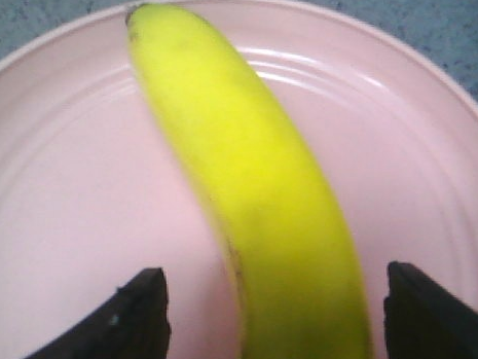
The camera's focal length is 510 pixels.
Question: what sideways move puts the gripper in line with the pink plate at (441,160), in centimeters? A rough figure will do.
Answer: 6 centimeters right

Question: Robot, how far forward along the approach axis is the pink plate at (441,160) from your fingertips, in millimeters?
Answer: roughly 81 millimeters

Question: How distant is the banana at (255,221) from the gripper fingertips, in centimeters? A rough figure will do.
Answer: roughly 3 centimeters

